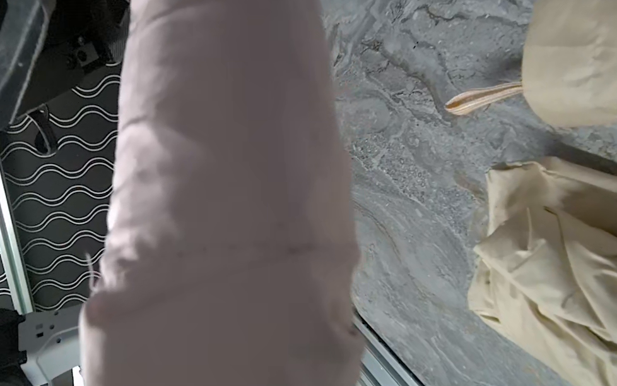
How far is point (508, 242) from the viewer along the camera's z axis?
10.14 inches

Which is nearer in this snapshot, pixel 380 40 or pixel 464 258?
pixel 464 258

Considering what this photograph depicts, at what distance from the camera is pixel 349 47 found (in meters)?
0.43

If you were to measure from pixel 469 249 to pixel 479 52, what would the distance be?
123 mm

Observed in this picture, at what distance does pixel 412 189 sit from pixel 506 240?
0.12 meters

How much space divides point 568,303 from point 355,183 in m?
0.23

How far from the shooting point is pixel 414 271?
15.25 inches

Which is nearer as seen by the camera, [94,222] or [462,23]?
[462,23]

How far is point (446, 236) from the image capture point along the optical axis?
356 millimetres

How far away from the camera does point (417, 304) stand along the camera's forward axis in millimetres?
390

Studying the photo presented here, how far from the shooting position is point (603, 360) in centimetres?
22.4

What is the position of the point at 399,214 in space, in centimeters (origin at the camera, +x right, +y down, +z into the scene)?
(7.1, 1.9, 39.4)

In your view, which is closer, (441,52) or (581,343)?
(581,343)

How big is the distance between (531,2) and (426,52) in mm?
75

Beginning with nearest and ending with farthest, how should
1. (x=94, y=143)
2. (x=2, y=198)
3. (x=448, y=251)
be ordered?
(x=448, y=251) → (x=2, y=198) → (x=94, y=143)

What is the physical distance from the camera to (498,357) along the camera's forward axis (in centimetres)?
33.0

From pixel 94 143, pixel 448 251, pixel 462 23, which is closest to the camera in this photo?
pixel 462 23

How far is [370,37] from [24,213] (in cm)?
57.5

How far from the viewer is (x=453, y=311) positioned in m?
0.36

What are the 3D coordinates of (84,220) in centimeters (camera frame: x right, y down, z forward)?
(-39.2, 4.3, 67.3)

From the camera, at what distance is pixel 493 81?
31.4 centimetres

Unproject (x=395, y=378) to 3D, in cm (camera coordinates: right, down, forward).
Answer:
(7.6, 16.3, 42.1)
